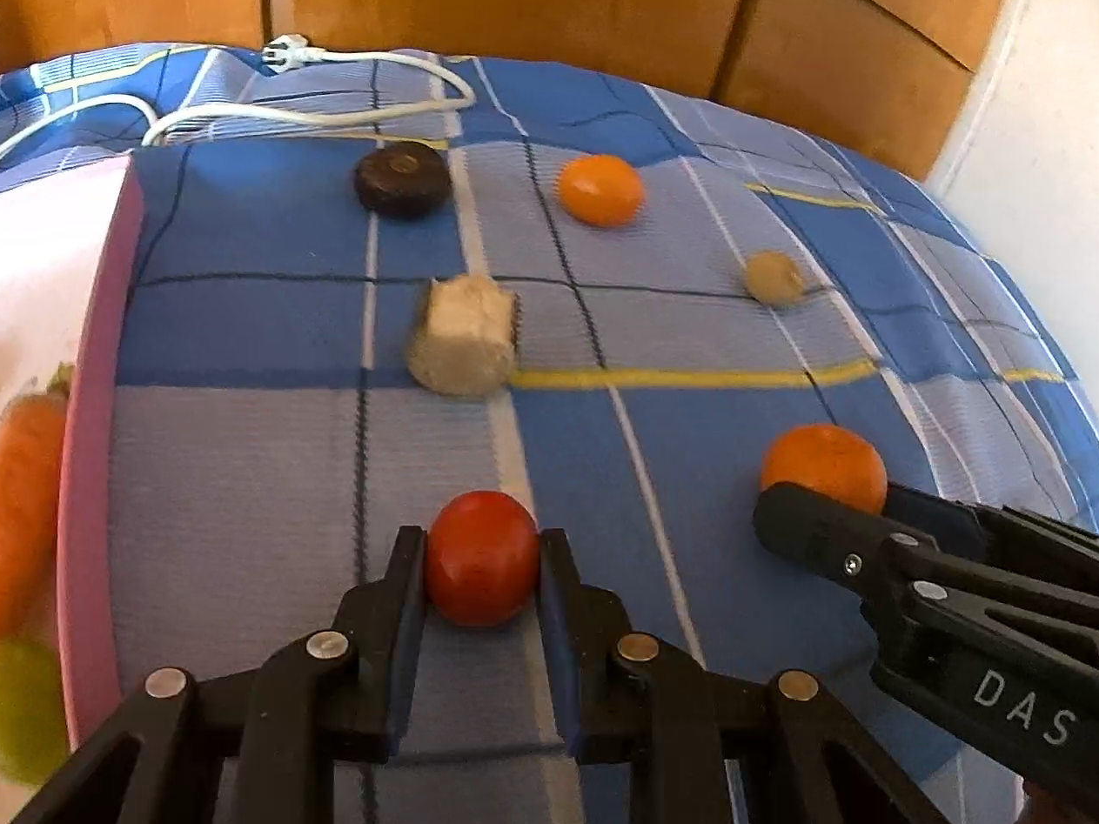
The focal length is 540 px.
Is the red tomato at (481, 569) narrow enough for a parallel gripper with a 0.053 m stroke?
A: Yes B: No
A
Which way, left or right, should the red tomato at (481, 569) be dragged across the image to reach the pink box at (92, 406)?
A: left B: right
A
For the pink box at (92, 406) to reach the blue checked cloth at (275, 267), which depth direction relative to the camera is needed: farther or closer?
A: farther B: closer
A
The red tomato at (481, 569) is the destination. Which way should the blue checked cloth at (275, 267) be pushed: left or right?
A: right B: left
A
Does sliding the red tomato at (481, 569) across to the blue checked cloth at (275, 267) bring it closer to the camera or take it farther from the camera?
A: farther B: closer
A
